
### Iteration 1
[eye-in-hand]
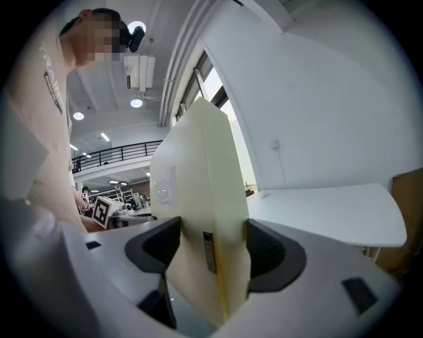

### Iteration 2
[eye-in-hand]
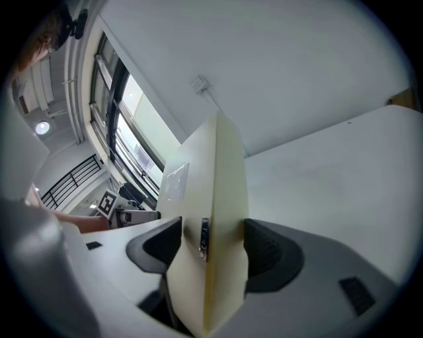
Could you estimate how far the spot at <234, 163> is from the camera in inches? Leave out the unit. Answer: 4.1
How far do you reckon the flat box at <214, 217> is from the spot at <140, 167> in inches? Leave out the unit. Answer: 94.3
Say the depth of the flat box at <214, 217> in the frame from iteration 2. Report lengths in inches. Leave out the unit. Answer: 2.9
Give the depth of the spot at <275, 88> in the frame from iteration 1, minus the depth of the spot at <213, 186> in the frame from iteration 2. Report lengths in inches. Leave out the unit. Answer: 27.2
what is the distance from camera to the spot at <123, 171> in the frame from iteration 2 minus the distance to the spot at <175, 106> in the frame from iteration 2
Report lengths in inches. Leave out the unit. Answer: 83.9
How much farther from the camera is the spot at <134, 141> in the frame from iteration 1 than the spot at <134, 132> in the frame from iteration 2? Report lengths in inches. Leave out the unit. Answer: 115.2
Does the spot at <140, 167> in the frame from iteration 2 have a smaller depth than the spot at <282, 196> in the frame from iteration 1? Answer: no
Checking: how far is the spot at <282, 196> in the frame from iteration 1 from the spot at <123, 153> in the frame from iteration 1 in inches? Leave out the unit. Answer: 227.8
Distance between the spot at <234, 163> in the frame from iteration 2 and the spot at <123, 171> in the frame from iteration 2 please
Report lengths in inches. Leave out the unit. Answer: 158.2
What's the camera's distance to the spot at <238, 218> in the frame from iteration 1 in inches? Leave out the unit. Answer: 3.9
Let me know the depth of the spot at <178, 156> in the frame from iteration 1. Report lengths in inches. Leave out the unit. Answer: 4.8
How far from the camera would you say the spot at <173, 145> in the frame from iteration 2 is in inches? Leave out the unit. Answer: 47.7
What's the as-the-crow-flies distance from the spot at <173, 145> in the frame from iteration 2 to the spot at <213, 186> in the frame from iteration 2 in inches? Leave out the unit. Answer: 50.0
